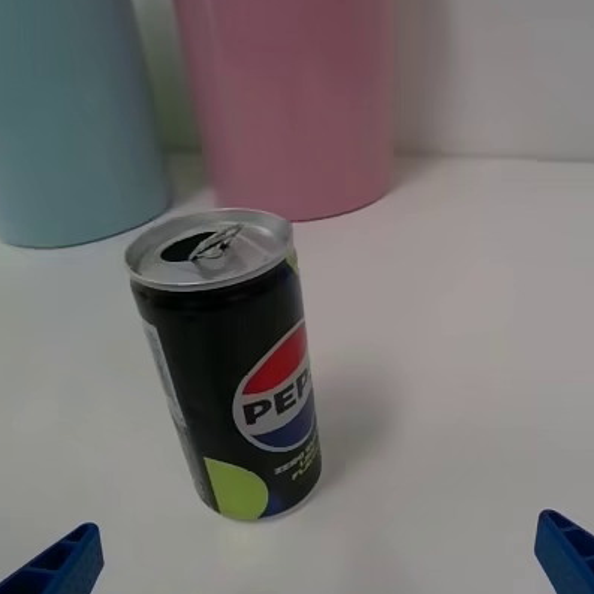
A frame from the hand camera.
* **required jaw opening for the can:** 5 cm.
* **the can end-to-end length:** 11 cm.
